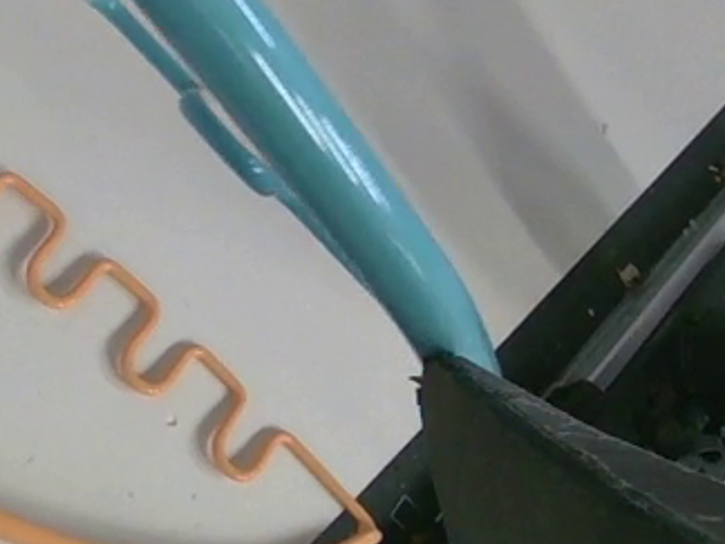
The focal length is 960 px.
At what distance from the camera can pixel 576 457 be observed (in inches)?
4.23

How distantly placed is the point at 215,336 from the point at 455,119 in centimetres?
18.9

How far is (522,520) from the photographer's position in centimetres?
11.7

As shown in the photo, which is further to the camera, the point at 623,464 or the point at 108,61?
the point at 108,61

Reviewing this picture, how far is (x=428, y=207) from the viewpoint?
46.5 centimetres

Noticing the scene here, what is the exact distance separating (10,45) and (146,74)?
0.059 m

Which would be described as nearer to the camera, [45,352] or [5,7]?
[45,352]

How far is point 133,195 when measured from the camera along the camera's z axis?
1.205 ft

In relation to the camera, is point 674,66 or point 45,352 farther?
point 674,66

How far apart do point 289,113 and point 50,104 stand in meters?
0.277

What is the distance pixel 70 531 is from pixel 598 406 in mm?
261

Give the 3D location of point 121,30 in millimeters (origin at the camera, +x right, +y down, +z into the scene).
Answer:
(-100, -101, 388)

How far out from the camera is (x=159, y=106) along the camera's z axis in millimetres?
388

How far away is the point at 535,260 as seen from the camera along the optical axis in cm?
49.9

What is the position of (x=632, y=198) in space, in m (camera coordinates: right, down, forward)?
(0.140, -0.040, 0.564)

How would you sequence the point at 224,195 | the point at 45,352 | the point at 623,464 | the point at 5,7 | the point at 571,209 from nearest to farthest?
the point at 623,464, the point at 45,352, the point at 5,7, the point at 224,195, the point at 571,209

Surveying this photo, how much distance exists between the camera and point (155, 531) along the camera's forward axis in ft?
1.087

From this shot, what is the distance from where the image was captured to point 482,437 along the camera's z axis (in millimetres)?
130

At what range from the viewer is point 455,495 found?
0.141m

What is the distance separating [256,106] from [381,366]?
0.317 meters

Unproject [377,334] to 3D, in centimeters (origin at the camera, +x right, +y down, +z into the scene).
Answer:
(0.4, 2.7, 42.2)

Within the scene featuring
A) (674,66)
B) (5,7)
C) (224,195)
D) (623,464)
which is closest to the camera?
(623,464)

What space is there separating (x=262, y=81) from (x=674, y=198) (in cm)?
52.6
